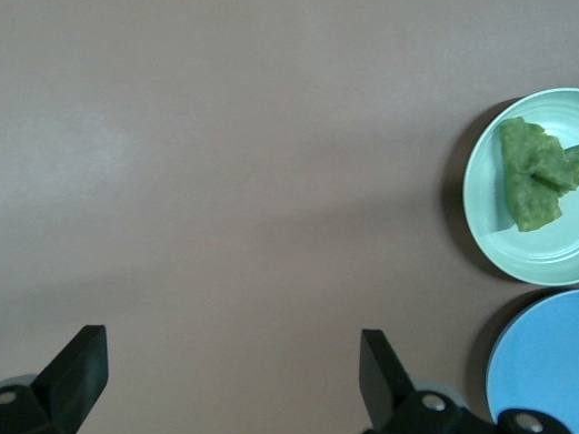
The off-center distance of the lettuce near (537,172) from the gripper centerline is 11 inches to the right.
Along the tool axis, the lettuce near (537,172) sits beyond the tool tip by 10 inches.
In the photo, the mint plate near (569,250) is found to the right of the gripper.
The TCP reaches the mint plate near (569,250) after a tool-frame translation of 13 inches to the right, 1 inch down and 11 inches forward.
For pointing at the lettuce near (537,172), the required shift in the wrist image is up.
